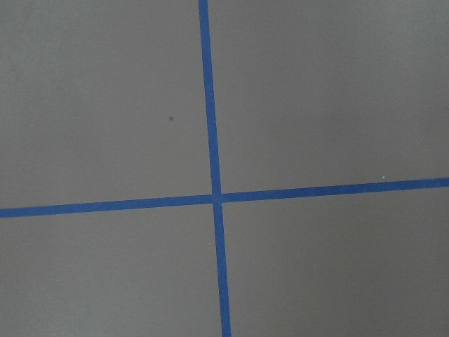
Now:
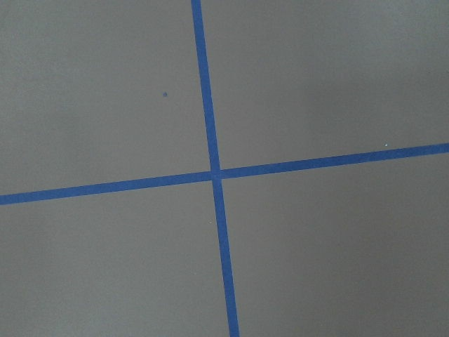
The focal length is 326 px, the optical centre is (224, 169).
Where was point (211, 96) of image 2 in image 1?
[216, 122]
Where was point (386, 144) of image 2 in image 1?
[383, 177]
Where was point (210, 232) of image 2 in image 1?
[209, 253]
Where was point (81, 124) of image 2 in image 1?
[90, 144]
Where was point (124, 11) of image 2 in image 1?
[135, 35]
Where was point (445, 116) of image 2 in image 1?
[443, 152]
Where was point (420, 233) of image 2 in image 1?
[411, 263]
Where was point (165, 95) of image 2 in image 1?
[171, 119]
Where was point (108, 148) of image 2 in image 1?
[114, 168]
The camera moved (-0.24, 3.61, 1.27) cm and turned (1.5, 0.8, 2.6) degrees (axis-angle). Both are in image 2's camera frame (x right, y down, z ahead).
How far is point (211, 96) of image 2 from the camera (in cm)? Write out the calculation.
Match in image 1: (216, 122)
Lens distortion: small
With the camera's turn undone = (216, 122) rotated by (-1.5, -0.8, -2.6) degrees = (210, 131)
Shift in y = 131 − 96 = 35 px
Pixels from centre = 131 − 169 = -38 px
Depth = (focal length × move down − pixels from centre × move ahead) ÷ shift = (326 × 3.61 − (-38) × 1.27) ÷ 35 = (1176.86 − (-48.26)) ÷ 35 = 1225.12 ÷ 35 = 35.0 cm
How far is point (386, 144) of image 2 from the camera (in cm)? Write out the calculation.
Match in image 1: (383, 177)
Lens distortion: small
With the camera's turn undone = (383, 177) rotated by (-1.5, -0.8, -2.6) degrees = (378, 178)
Shift in y = 178 − 144 = 34 px
Pixels from centre = 178 − 169 = 9 px
Depth = (focal length × move down − pixels from centre × move ahead) ÷ shift = (326 × 3.61 − 9 × 1.27) ÷ 34 = (1176.86 − 11.43) ÷ 34 = 1165.43 ÷ 34 = 34.3 cm
